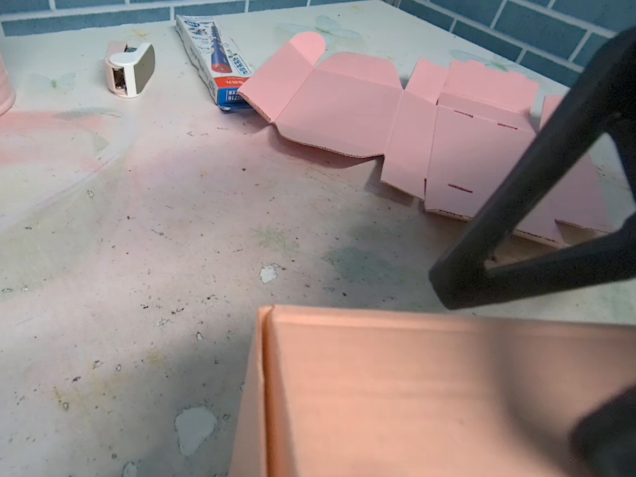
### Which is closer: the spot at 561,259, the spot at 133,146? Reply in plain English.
The spot at 561,259 is nearer.

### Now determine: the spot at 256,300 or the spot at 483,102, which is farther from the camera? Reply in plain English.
The spot at 483,102 is the more distant one.

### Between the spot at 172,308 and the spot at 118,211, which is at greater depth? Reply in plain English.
My answer is the spot at 118,211.

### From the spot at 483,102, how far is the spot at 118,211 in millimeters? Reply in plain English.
It comes to 424 mm.

